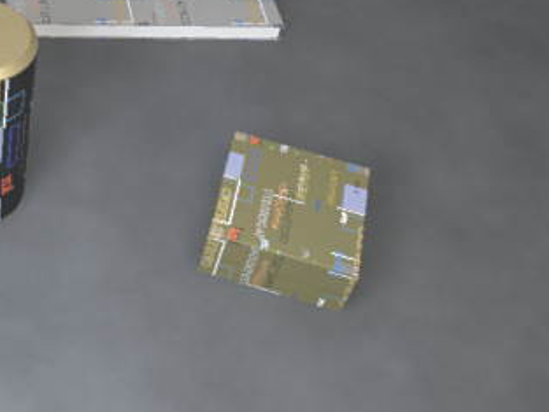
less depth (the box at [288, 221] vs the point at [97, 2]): the box at [288, 221]
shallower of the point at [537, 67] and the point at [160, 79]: the point at [160, 79]
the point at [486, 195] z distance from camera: 0.67 metres
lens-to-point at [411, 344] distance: 0.57 metres
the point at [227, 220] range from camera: 0.55 metres
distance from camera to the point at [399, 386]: 0.55 metres
